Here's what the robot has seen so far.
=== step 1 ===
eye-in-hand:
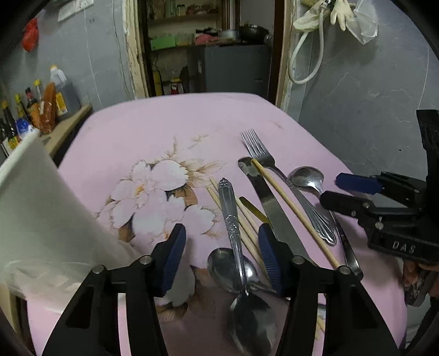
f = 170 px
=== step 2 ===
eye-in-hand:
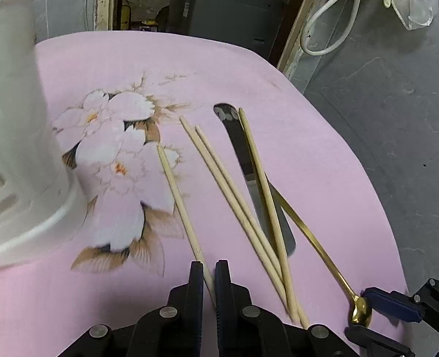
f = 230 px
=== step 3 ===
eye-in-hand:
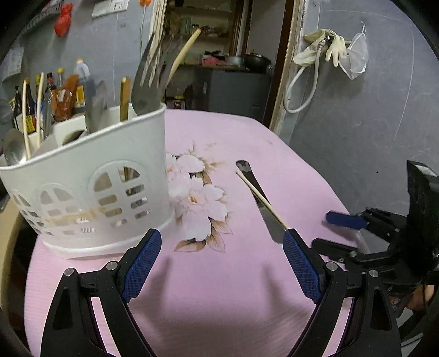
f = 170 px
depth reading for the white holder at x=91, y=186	9 cm.
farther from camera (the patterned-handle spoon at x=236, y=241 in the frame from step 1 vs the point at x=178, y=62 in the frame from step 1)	The point at x=178, y=62 in the frame from step 1.
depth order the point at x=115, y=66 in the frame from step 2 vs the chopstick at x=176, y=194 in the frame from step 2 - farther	The point at x=115, y=66 in the frame from step 2.
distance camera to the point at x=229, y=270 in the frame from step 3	15 cm.
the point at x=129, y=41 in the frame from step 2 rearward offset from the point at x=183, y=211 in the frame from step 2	17 cm.
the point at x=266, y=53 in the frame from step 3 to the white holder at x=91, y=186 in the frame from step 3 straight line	157 cm.
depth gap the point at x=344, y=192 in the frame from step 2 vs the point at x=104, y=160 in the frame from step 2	4 cm.
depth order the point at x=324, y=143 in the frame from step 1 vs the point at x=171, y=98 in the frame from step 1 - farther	The point at x=324, y=143 in the frame from step 1.
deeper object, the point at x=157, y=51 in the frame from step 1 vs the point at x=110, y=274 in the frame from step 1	The point at x=157, y=51 in the frame from step 1.
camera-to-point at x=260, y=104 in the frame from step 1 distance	34 cm.
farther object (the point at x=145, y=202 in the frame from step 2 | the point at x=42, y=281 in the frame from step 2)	The point at x=145, y=202 in the frame from step 2.
